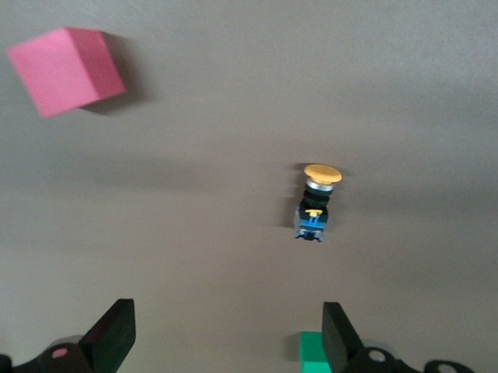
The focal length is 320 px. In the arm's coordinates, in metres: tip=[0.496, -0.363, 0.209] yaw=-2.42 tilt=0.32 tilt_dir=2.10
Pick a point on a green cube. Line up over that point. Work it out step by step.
Green cube: pixel (315, 367)
Where the gripper would land: (251, 178)
Gap right in the image: about 0.082 m
Gap up in the image: about -0.248 m
Image right, in the arm's axes = (cos(yaw), sin(yaw)) = (cos(-2.42), sin(-2.42)) = (-0.751, -0.661)
Image up, in the arm's axes = (-sin(yaw), cos(yaw)) = (0.661, -0.751)
Move = gap right * image right + gap up * image up = 0.082 * (-0.751, -0.661) + (-0.248) * (0.661, -0.751) = (-0.226, 0.132) m
Target = tip + move = (0.496, -0.363) + (-0.226, 0.132) = (0.270, -0.231) m
Distance to move = sqrt((-0.226)^2 + 0.132^2) = 0.262 m
Already lined up (within 0.02 m)? 0.262 >= 0.02, so no
